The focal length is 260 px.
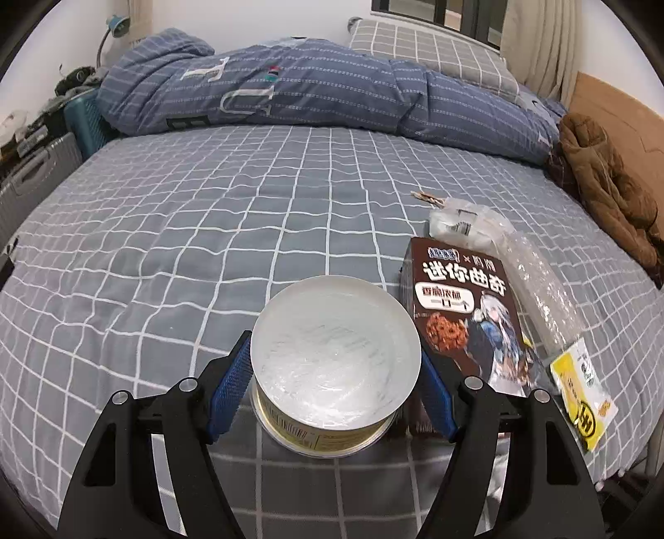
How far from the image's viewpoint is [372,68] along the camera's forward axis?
0.47 meters

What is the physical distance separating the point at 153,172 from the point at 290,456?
0.52 m

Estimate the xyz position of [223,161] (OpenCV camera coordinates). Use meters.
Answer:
(-0.198, -0.206, 0.414)

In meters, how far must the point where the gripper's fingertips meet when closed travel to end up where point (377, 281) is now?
0.11

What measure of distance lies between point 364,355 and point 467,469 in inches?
2.10

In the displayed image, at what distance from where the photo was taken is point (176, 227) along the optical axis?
26.0 cm

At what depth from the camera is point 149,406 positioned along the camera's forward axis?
0.06 m

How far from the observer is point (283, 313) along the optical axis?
3.75 inches

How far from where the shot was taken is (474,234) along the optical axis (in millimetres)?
231

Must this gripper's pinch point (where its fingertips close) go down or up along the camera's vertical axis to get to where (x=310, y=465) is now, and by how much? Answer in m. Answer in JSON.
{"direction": "down", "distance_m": 0.084}

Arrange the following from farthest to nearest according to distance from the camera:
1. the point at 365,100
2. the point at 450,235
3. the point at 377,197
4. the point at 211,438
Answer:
the point at 365,100 → the point at 377,197 → the point at 450,235 → the point at 211,438

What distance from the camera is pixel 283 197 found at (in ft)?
1.04

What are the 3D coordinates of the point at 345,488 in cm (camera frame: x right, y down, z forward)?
(1.0, 13.0, 11.3)

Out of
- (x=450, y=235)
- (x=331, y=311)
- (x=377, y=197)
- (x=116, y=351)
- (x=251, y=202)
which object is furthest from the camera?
(x=377, y=197)

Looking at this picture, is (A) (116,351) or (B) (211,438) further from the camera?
(A) (116,351)

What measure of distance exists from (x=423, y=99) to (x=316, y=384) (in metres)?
0.69

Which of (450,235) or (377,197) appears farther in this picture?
(377,197)

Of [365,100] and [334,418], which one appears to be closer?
[334,418]

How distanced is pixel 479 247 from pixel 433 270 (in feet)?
0.35

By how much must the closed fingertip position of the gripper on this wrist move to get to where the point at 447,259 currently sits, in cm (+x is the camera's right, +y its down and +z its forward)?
(9.0, -4.5, 5.0)

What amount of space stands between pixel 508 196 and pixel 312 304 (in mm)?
528

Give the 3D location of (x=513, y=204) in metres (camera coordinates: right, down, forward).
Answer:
(0.363, -0.134, 0.396)

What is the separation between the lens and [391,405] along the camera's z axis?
2.95 inches

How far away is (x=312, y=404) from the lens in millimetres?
75

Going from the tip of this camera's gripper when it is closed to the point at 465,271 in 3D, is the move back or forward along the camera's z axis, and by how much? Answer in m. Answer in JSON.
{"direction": "forward", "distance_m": 0.043}

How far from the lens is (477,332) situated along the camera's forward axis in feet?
0.46

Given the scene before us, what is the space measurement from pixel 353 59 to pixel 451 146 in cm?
35.9
